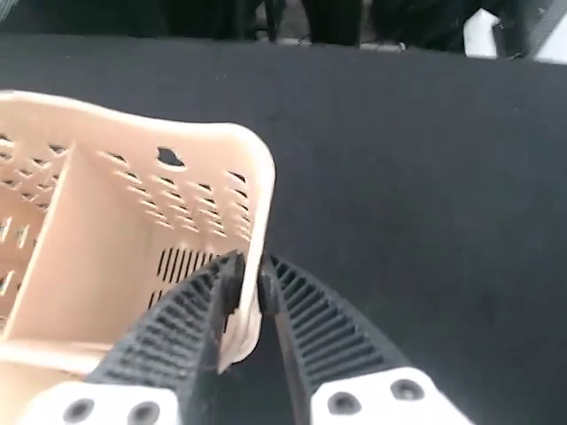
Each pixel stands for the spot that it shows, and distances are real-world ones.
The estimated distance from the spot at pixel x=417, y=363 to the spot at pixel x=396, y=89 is 20.8 cm.
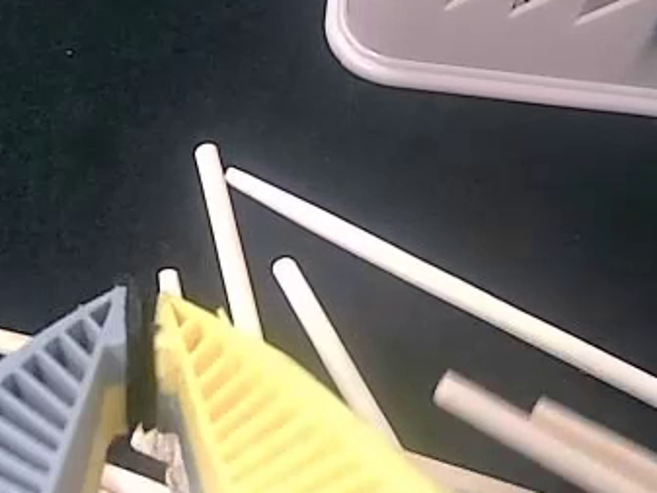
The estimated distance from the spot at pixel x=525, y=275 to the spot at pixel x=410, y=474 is 12.6 cm.
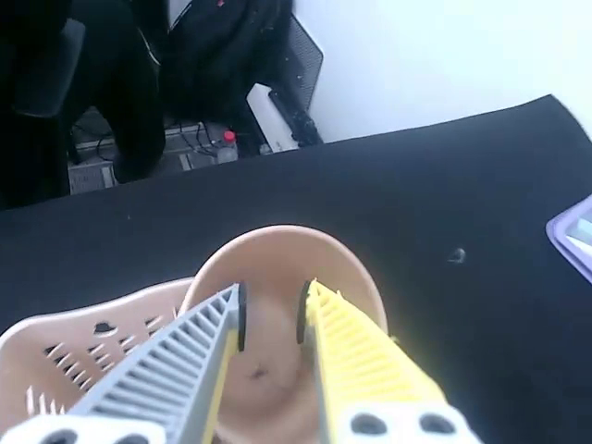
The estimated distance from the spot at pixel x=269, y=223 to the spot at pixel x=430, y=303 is 17.0 cm.
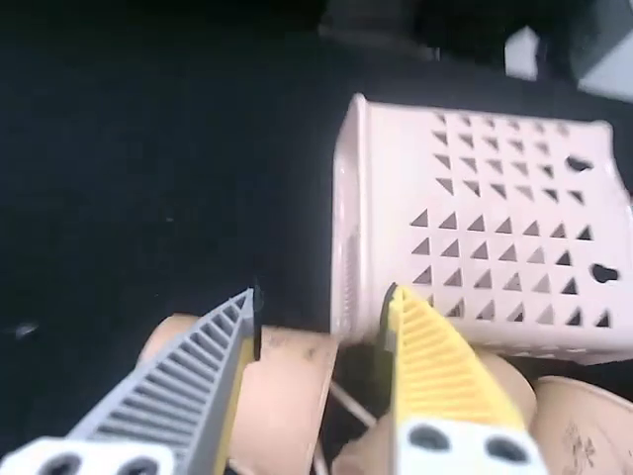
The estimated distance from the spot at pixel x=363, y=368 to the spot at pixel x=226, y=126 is 18.4 cm.
